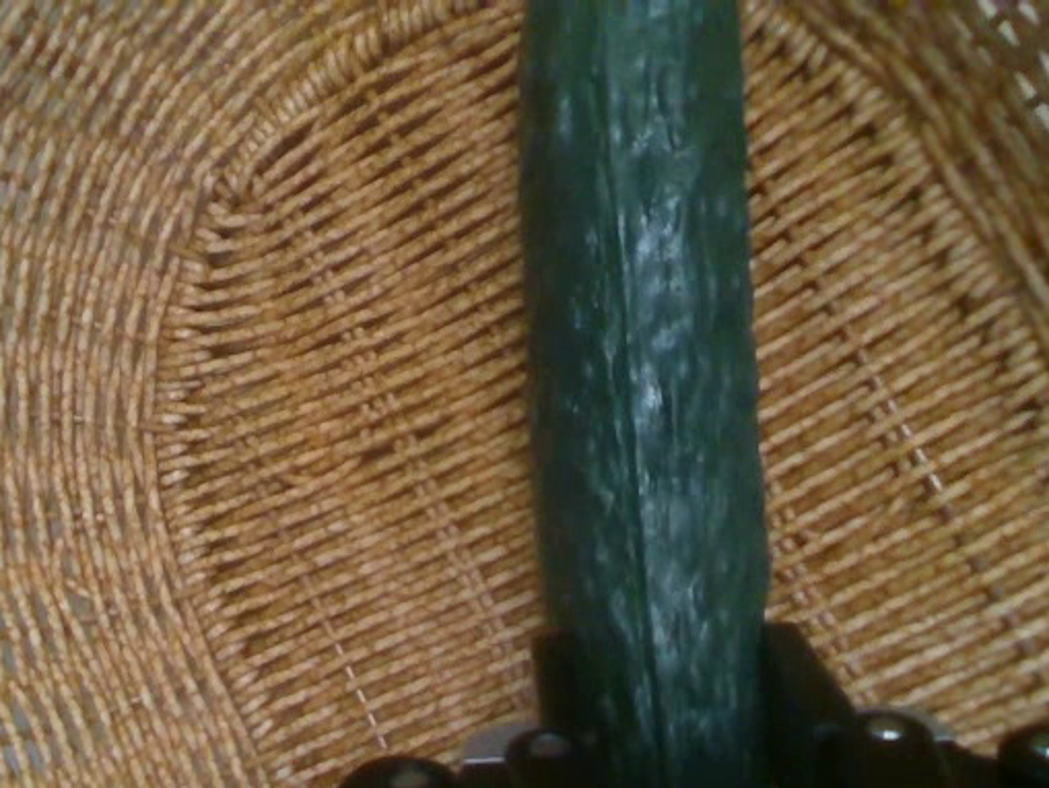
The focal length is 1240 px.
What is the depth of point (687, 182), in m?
0.176
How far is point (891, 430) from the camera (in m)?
0.219
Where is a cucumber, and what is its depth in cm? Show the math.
Pixel: (639, 413)
Edge pixels: (535, 454), (759, 442)
Span in pixels = sqrt((759 - 535)**2 + (454 - 442)**2) = 224 px
Actual span ~ 3.2 cm
Distance from the camera = focal length * actual span / span in pixels = 1240 * 3.2 / 224 = 17.7 cm
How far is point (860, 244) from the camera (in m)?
0.221
